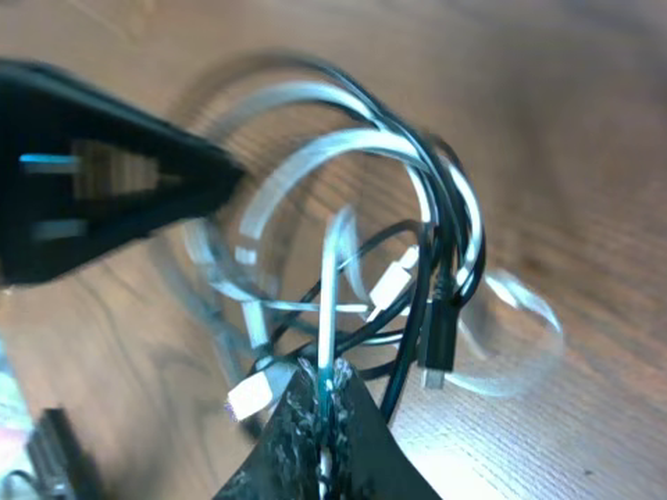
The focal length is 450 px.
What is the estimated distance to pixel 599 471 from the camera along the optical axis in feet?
0.834

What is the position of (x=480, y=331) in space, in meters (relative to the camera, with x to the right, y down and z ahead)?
(0.099, 0.055, 0.311)

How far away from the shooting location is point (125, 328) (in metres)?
0.556

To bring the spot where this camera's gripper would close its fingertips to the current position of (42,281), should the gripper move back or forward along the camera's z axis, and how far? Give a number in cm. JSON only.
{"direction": "forward", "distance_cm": 4.4}

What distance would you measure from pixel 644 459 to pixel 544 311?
91 mm

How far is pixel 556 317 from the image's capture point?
0.287 meters

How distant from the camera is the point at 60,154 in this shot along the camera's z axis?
13.0 centimetres

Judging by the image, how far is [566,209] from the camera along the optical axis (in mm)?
301

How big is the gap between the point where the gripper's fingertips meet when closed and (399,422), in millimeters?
253

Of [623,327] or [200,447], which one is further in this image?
[200,447]

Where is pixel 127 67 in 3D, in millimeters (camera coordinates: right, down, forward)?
(-361, -320, 767)

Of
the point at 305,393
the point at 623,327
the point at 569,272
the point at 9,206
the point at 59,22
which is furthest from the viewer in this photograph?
the point at 59,22

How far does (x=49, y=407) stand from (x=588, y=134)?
68.7cm

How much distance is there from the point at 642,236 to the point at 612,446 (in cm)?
12.1

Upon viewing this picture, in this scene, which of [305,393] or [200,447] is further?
[200,447]

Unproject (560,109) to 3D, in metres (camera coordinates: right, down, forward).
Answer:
(0.158, -0.099, 0.320)

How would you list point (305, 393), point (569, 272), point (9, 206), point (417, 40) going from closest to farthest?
point (305, 393)
point (9, 206)
point (569, 272)
point (417, 40)

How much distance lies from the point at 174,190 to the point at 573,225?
0.252 m

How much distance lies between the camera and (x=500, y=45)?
361 mm

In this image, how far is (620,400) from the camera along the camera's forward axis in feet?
0.845

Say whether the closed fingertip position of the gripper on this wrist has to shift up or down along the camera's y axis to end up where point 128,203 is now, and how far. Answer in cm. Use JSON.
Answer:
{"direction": "up", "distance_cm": 5.0}

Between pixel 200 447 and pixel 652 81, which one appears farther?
pixel 200 447

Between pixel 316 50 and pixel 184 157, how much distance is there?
380 mm

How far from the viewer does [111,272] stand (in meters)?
0.610

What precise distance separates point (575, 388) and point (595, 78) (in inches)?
8.10

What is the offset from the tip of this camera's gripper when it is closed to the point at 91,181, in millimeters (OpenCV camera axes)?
(-73, -56, 45)

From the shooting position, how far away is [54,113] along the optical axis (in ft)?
0.411
